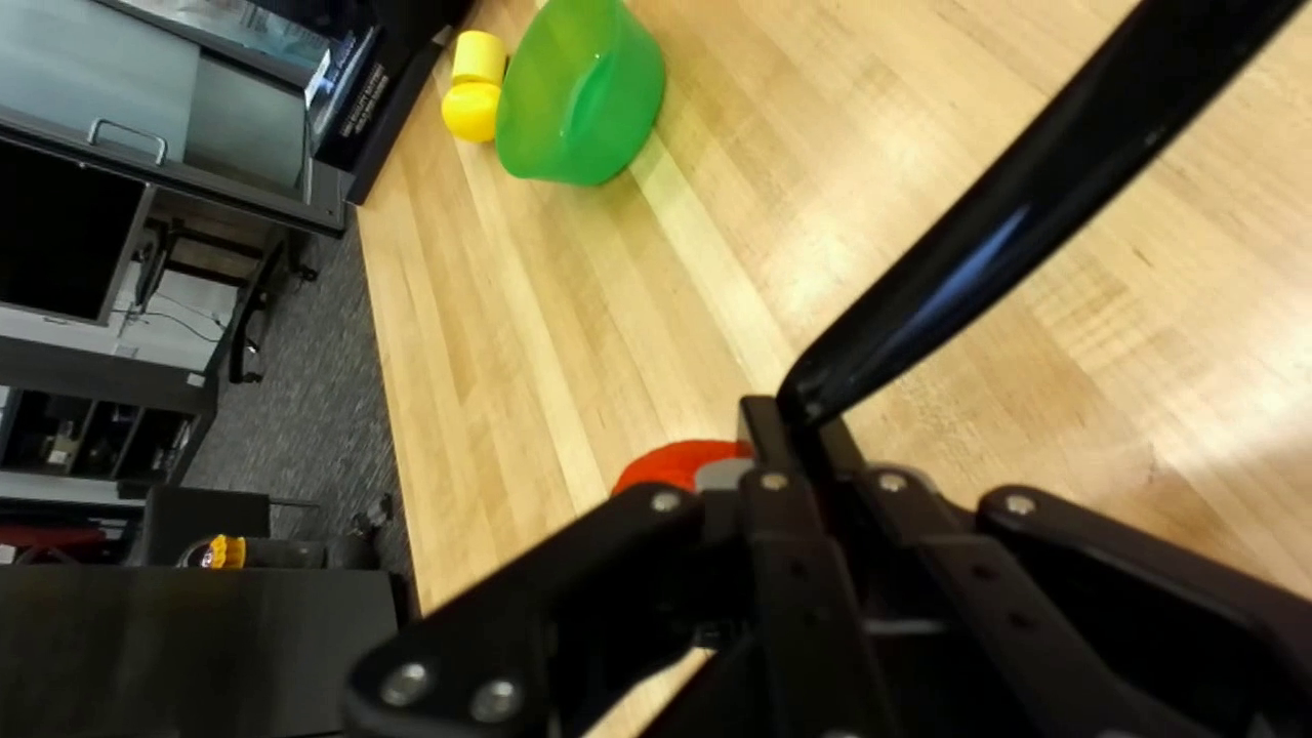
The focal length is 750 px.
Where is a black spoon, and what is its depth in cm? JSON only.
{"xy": [984, 246], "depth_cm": 10.2}
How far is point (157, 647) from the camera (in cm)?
207.9
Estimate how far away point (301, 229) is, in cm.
407.9
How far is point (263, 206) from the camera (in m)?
3.860
